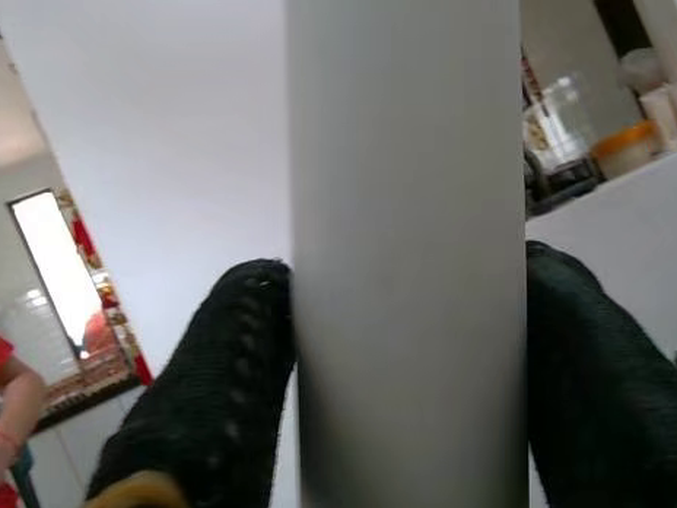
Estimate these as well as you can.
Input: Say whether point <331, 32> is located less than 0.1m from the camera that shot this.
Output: yes
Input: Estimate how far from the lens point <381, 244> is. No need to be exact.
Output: From the viewpoint of this photo, point <381, 244> is 0.07m away.
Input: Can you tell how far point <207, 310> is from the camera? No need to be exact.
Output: Seen from the camera, point <207, 310> lies at a depth of 0.08m.
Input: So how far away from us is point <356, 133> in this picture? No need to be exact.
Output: The camera sees point <356, 133> at a depth of 0.07m.
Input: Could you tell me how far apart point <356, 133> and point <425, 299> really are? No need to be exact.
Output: A straight line from point <356, 133> to point <425, 299> would be 0.02m long.
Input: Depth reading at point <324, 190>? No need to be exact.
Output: The scene depth at point <324, 190> is 0.08m.
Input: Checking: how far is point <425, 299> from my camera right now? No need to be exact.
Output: The depth of point <425, 299> is 0.07m.
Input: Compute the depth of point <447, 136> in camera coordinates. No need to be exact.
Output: The scene depth at point <447, 136> is 0.07m.
